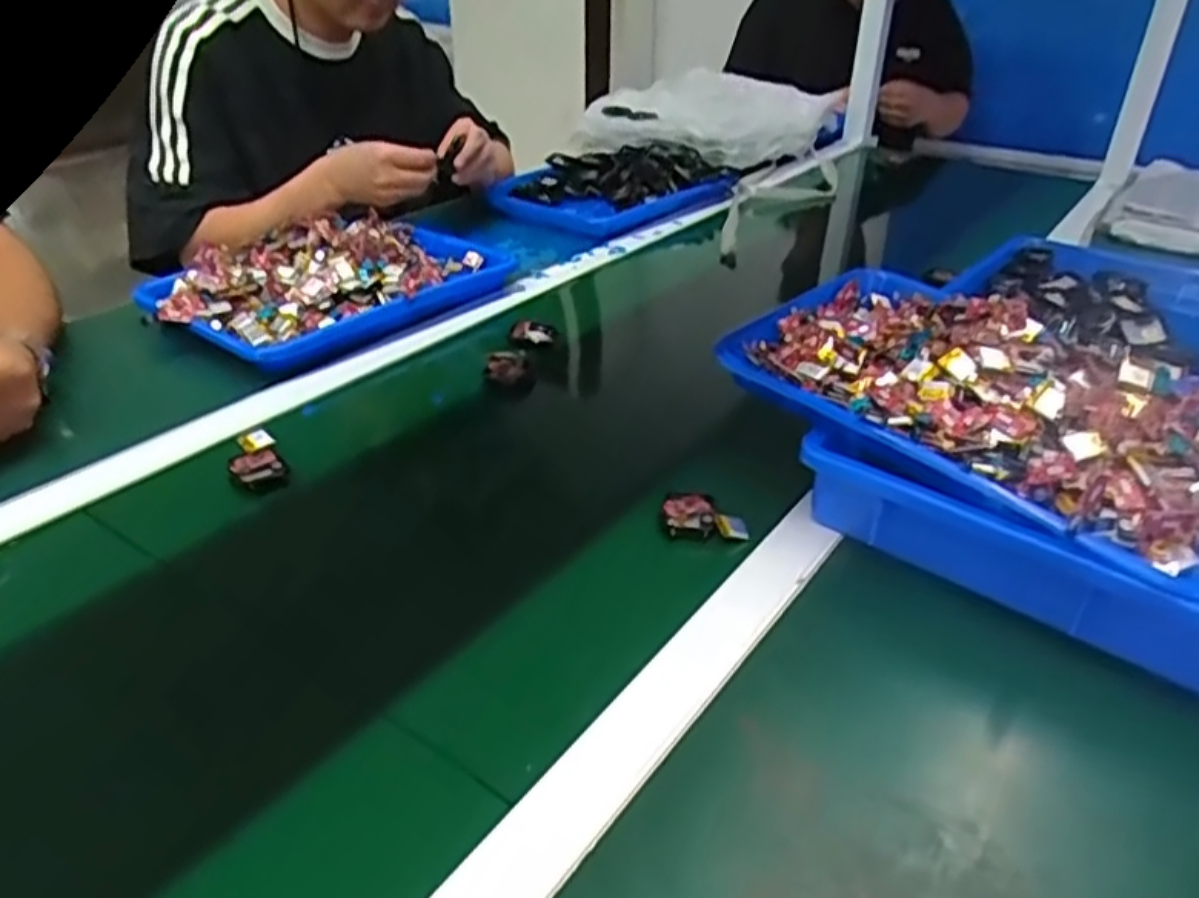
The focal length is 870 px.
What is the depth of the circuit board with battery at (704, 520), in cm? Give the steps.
Edges: (660, 516), (744, 522)
True span ≈ 5.8 cm
Apparent span = sqrt((744 - 660)^2 + (522 - 516)^2) = 84 px
Depth = focal length * true span / apparent span = 870 * 5.8 / 84 = 60.1 cm
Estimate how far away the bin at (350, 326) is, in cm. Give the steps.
Edges: (145, 315), (494, 246)
True span ≈ 37.1 cm
Apparent span = sqrt((494 - 145)^2 + (315 - 246)^2) = 356 px
Depth = focal length * true span / apparent span = 870 * 37.1 / 356 = 90.7 cm
